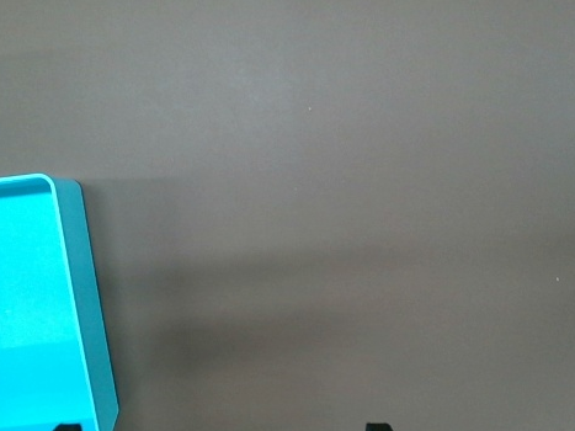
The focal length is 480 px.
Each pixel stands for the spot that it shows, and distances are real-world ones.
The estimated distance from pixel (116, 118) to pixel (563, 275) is 57.0 cm.
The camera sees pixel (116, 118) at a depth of 53.6 cm.
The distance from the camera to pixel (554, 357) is 62.1 cm.
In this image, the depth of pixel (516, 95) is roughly 57.4 cm.
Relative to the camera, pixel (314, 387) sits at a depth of 59.7 cm.
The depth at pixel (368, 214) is 57.6 cm.
